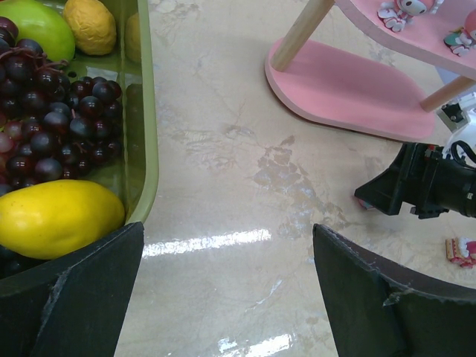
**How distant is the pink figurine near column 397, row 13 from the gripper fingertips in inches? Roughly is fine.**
13 inches

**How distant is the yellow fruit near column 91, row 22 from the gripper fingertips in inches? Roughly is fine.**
12 inches

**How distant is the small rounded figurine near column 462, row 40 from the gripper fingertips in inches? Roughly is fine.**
16 inches

